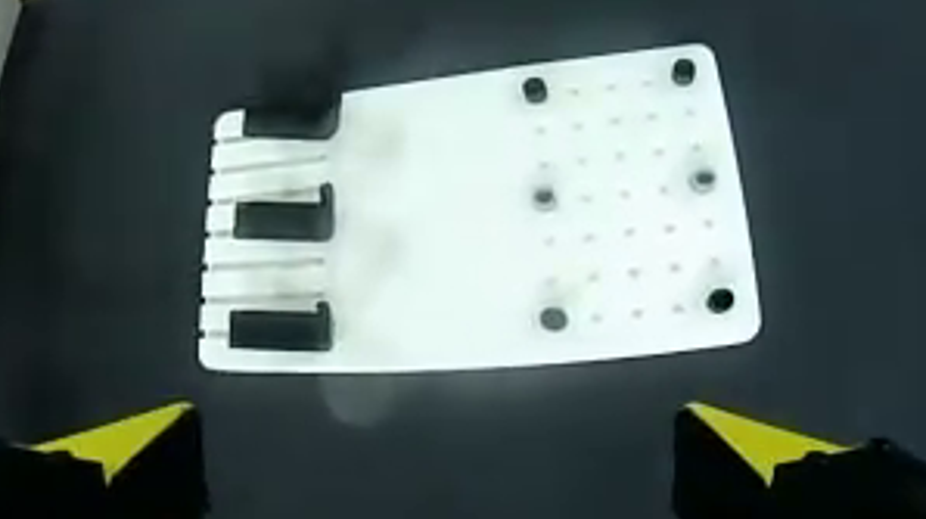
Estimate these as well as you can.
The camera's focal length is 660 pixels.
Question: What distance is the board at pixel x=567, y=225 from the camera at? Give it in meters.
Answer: 0.323

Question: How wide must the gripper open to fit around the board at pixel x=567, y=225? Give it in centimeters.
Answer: 15.7

